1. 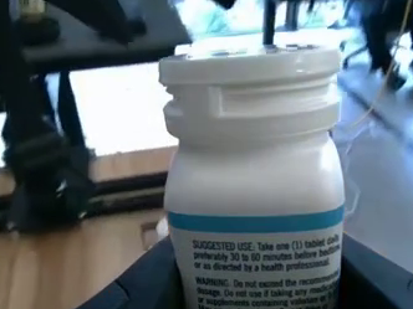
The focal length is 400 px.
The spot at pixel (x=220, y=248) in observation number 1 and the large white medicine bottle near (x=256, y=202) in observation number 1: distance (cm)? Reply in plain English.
A straight line from the spot at pixel (x=220, y=248) in observation number 1 to the large white medicine bottle near (x=256, y=202) in observation number 1 would be 1.2 centimetres long.

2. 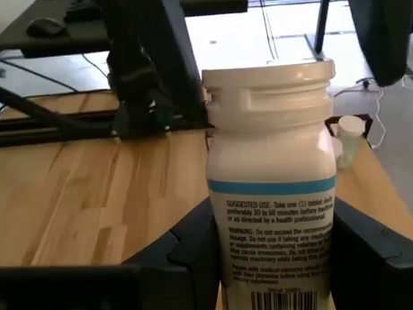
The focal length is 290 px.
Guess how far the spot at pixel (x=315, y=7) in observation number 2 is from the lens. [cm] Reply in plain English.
The spot at pixel (x=315, y=7) in observation number 2 lies at roughly 315.9 centimetres from the camera.

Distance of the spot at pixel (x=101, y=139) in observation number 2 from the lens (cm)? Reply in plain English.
The spot at pixel (x=101, y=139) in observation number 2 is at a depth of 63.6 centimetres.

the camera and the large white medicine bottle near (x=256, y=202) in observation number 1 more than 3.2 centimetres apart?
yes

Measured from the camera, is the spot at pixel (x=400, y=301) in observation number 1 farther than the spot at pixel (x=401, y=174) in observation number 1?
no

